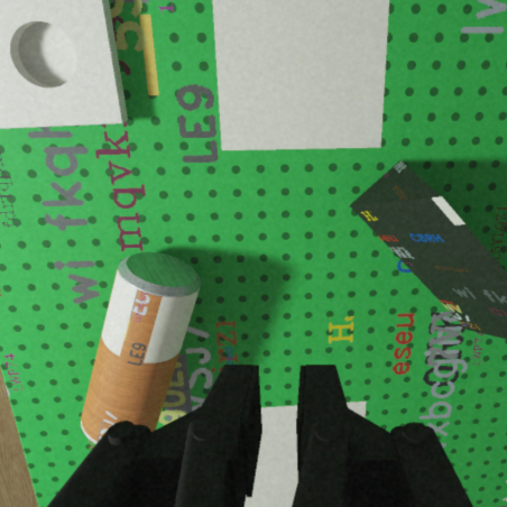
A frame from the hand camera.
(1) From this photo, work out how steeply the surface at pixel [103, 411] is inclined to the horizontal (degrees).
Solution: 24°
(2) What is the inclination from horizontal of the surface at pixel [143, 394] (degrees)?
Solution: 25°
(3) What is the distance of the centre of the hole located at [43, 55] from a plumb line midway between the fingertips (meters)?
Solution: 0.139 meters
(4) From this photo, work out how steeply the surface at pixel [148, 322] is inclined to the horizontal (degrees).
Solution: 4°
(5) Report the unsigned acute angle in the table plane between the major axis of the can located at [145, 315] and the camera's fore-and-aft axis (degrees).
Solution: 17°
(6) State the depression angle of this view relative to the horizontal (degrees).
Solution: 66°
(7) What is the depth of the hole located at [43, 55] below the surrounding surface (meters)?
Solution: 0.011 meters
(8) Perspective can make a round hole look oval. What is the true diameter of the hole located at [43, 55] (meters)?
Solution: 0.036 meters
